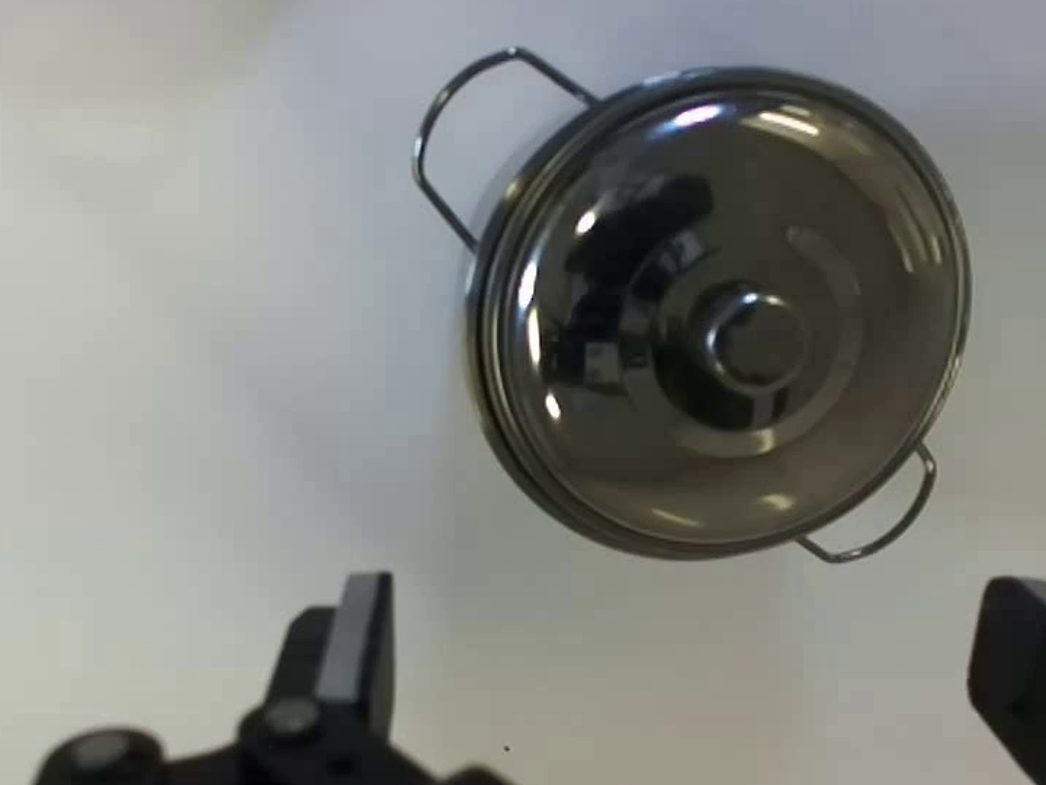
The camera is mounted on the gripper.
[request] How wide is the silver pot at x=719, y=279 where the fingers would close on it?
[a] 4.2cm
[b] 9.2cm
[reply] [b]
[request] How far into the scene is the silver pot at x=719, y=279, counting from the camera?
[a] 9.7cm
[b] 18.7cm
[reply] [b]
